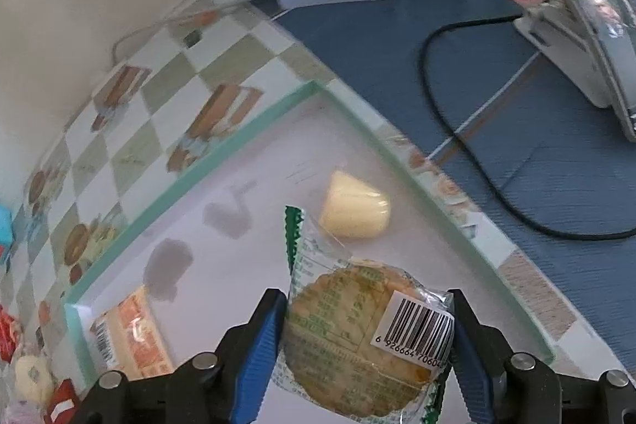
1. Given that the tray near (200, 170) won't move, must the small jelly cup go left or right to reach it?
left
2. if the fingers only open to 2 cm, is the small jelly cup too wide for them?
yes
3. Which way, left or right, should the small jelly cup be dragged across the image to reach the orange biscuit pack?
left
4. If the orange biscuit pack were slid to the tray near (200, 170), which way would it move in the image, down or up?
up
